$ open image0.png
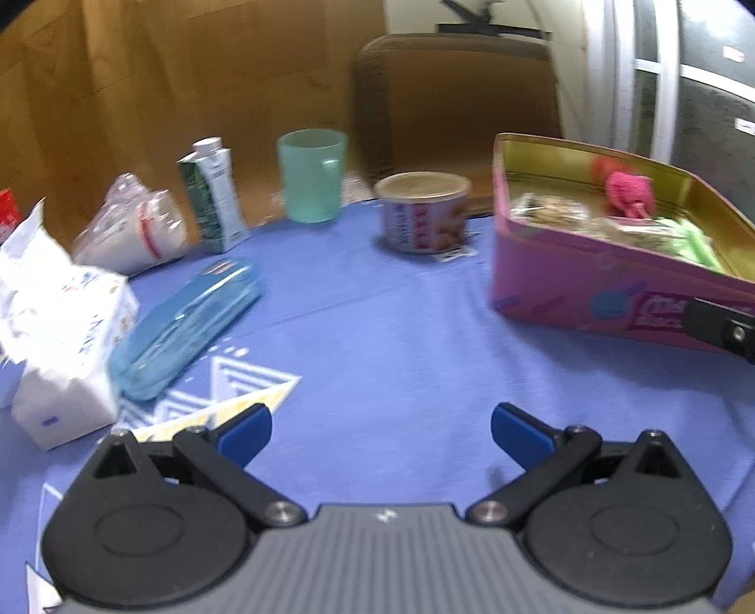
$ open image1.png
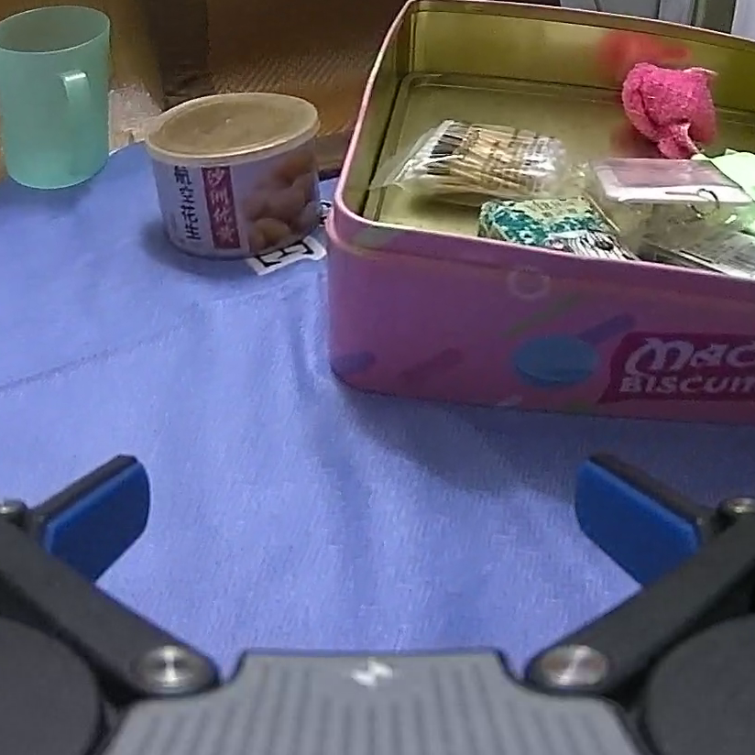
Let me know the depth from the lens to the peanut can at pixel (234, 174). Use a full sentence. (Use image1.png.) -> The distance between the camera and the peanut can at pixel (234, 174) comes out to 11.7 inches.
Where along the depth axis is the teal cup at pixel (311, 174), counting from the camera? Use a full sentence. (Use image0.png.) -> From where the picture was taken, the teal cup at pixel (311, 174) is about 14.2 inches away.
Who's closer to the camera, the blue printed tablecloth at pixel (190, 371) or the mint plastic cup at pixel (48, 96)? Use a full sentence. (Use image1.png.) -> Of the blue printed tablecloth at pixel (190, 371) and the mint plastic cup at pixel (48, 96), the shallower in depth is the blue printed tablecloth.
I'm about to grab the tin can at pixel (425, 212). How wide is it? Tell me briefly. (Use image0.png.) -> The tin can at pixel (425, 212) measures 3.0 inches across.
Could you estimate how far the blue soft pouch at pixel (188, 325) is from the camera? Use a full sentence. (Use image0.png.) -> The picture puts the blue soft pouch at pixel (188, 325) at a depth of 8.7 inches.
